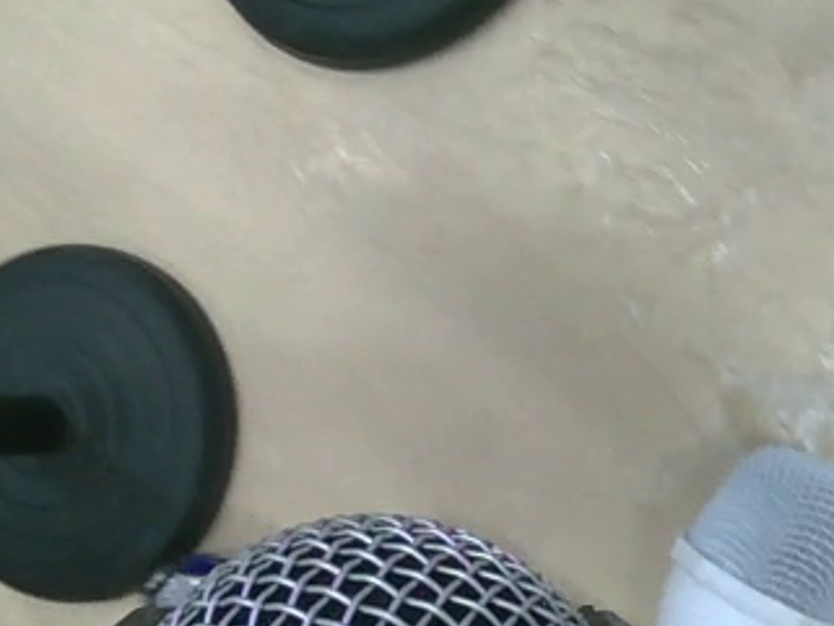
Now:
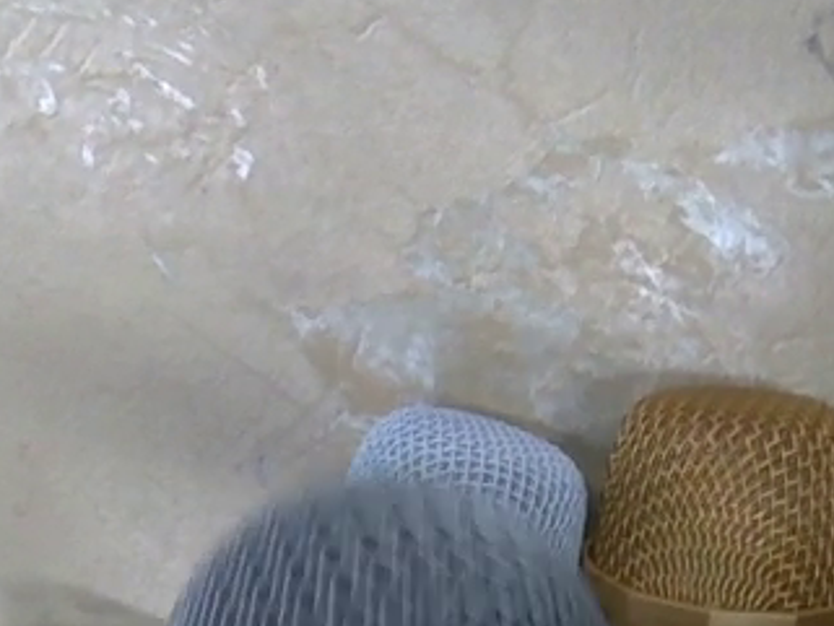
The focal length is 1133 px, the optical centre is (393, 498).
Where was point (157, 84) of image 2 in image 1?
[673, 183]
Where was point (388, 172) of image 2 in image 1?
[825, 286]
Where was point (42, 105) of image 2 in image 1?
[586, 178]
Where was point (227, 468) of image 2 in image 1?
[634, 468]
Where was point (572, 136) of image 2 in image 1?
out of view
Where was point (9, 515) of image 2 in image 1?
[460, 458]
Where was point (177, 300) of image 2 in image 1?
[638, 337]
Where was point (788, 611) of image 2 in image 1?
out of view
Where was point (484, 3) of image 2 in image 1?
out of view
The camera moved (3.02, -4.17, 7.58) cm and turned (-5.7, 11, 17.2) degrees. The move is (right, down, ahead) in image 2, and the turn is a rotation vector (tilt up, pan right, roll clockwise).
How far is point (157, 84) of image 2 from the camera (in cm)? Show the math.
In image 1: (673, 183)
Lens distortion: small
With the camera's turn undone = (673, 183) rotated by (5.7, -11, -17.2) degrees = (336, 29)
Parallax in x = 336 - 157 = 179 px
Pixels from centre = 336 - 393 = -57 px
Depth = (focal length * move right - pixels from centre * move ahead) / parallax = (1133 * 3.02 - (-57) * 7.58) / 179 = (3421.66 - (-432.06)) / 179 = 3853.72 / 179 = 21.5 cm
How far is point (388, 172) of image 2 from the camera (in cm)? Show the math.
In image 1: (825, 286)
Lens distortion: small
With the camera's turn undone = (825, 286) rotated by (5.7, -11, -17.2) degrees = (506, 96)
Parallax in x = 506 - 388 = 118 px
Pixels from centre = 506 - 393 = 113 px
Depth = (focal length * move right - pixels from centre * move ahead) / parallax = (1133 * 3.02 - 113 * 7.58) / 118 = (3421.66 - 856.54) / 118 = 2565.12 / 118 = 21.7 cm
